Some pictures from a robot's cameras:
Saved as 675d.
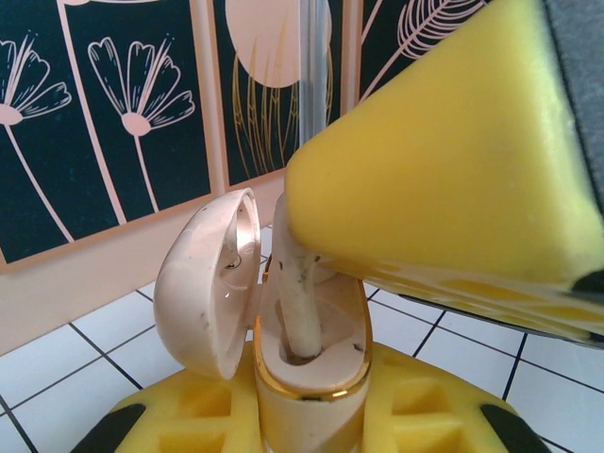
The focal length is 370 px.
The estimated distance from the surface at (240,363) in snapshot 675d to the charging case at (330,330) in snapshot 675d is 2 centimeters.
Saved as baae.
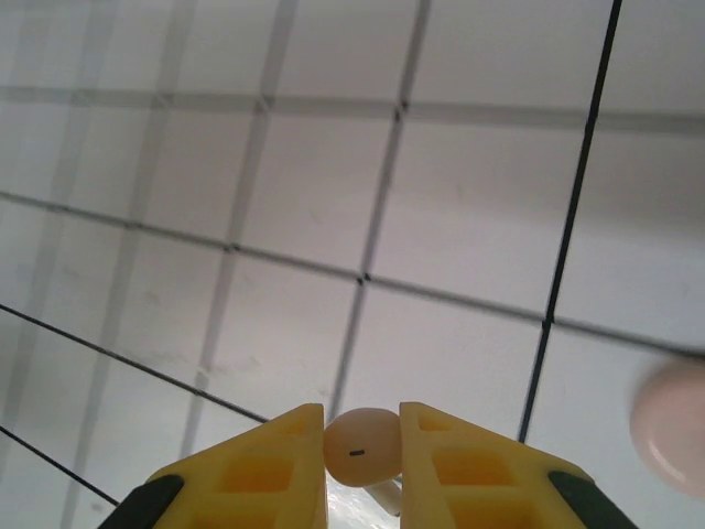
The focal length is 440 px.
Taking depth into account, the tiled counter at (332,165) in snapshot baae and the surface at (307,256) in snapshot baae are 6 centimeters apart.
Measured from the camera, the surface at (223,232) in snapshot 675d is 7 centimeters away.
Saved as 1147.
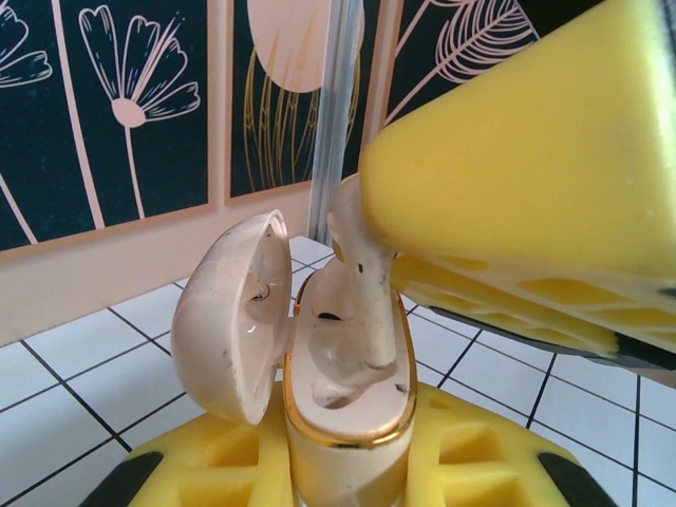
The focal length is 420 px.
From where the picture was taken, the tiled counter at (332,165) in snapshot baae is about 27 centimeters away.
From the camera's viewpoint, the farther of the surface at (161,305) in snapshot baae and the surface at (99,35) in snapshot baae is the surface at (99,35) in snapshot baae.
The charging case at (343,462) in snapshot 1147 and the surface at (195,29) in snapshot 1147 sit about 59 centimeters from each other.
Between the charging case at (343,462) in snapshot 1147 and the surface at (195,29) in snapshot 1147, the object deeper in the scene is the surface at (195,29) in snapshot 1147.
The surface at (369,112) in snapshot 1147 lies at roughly 76 centimeters from the camera.
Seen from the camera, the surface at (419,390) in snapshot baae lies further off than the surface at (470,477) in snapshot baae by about 16 centimeters.
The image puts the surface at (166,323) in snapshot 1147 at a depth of 53 centimeters.
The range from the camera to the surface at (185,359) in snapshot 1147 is 6 centimeters.
